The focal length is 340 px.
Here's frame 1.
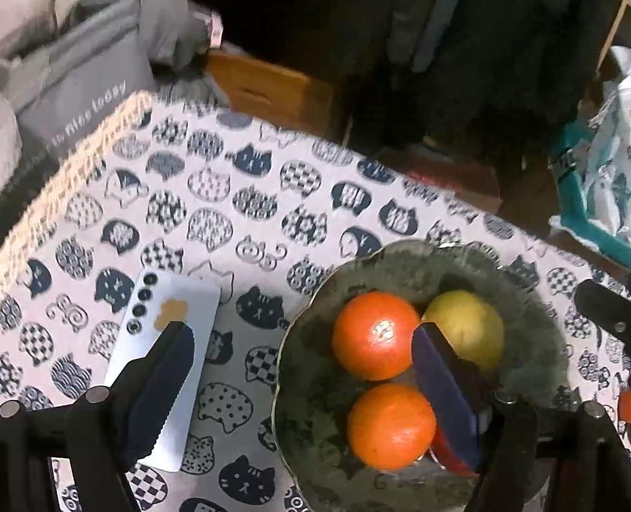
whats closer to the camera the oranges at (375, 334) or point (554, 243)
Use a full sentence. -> Between the oranges at (375, 334) and point (554, 243), the one closer to the camera is the oranges at (375, 334).
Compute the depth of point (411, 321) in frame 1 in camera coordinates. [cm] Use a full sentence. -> From the lens, point (411, 321) in frame 1 is about 23.1 cm away.
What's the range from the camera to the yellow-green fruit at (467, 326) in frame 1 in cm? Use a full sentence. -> Judging by eye, the yellow-green fruit at (467, 326) in frame 1 is 22.2 cm from the camera.
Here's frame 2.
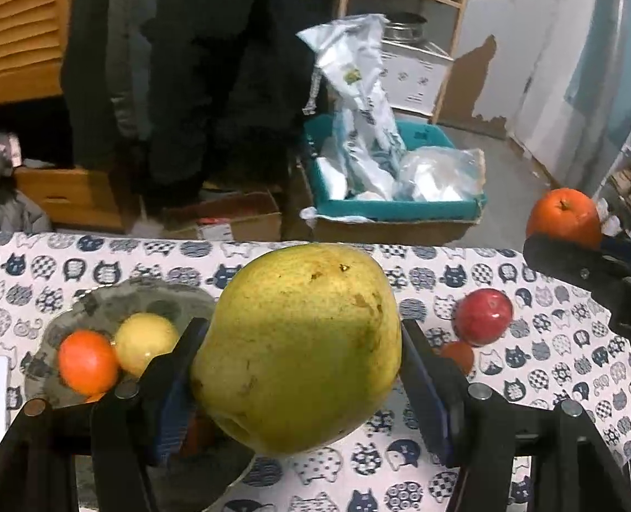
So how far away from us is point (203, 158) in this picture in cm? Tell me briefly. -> Looking through the camera, point (203, 158) is about 58.3 cm away.
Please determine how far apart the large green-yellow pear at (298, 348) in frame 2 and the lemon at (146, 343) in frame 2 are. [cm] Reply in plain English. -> Straight-line distance, the large green-yellow pear at (298, 348) in frame 2 to the lemon at (146, 343) in frame 2: 24.3 cm.
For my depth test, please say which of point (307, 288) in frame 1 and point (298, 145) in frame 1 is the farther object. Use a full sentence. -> Comparing point (298, 145) in frame 1 and point (307, 288) in frame 1, the more distant object is point (298, 145) in frame 1.
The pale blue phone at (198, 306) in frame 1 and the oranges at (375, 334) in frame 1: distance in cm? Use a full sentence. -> The pale blue phone at (198, 306) in frame 1 and the oranges at (375, 334) in frame 1 are 14.0 cm apart.
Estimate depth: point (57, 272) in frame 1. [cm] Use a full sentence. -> Point (57, 272) in frame 1 lies at roughly 24.4 cm from the camera.
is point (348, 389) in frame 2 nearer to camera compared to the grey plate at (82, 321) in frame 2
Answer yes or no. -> Yes.
